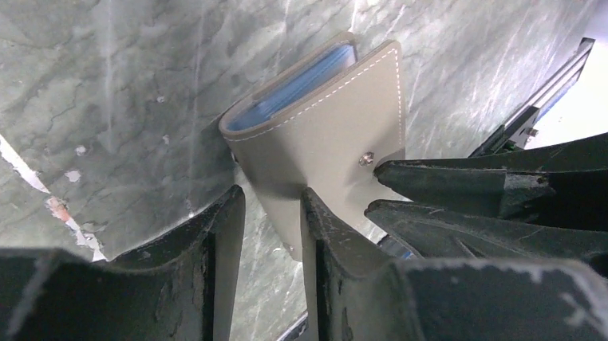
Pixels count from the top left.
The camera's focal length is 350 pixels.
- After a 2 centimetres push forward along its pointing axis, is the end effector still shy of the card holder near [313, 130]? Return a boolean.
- False
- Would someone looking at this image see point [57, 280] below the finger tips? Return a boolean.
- True.
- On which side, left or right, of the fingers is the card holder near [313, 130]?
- Right, as far as I can tell.
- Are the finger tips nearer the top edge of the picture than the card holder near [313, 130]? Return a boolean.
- False.
